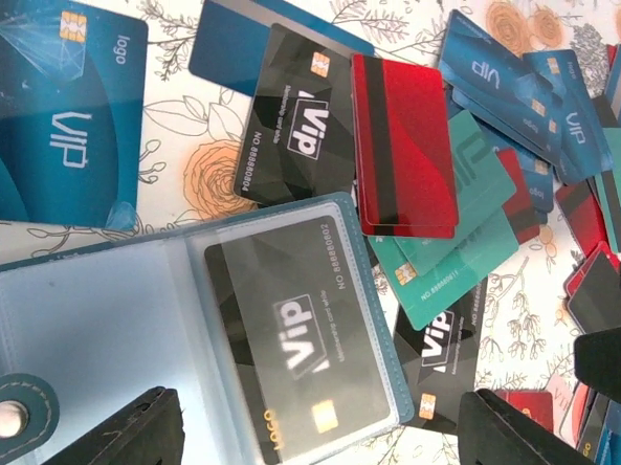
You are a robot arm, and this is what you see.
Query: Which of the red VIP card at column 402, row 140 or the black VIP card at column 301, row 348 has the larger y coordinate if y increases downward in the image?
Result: the black VIP card
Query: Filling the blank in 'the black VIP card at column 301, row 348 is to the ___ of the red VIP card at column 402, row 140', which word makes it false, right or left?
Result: right
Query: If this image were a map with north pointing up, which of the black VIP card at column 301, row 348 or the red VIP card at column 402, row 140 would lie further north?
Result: the red VIP card
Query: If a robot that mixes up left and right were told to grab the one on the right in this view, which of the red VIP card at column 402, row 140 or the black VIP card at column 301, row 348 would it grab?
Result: the black VIP card
